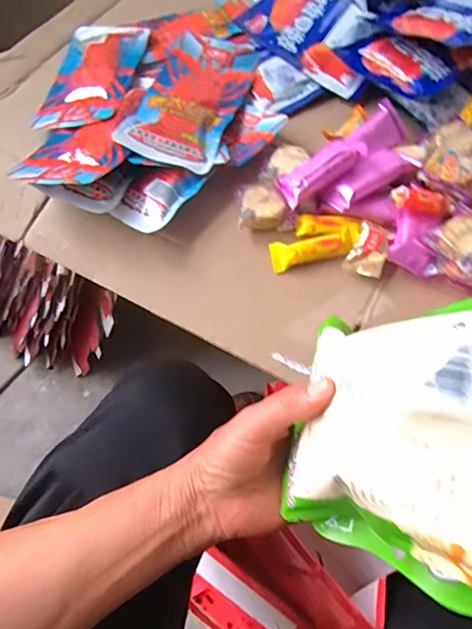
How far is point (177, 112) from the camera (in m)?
0.488
